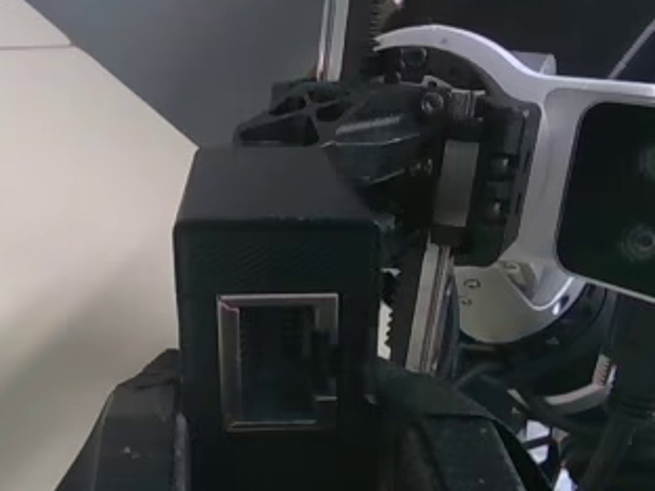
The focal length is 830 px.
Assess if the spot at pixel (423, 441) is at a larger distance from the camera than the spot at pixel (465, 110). no
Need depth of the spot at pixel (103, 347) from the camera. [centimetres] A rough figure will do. around 37 cm
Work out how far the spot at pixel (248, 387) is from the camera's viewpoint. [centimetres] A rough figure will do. around 8 cm
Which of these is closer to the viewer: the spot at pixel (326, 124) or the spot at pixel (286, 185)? the spot at pixel (286, 185)
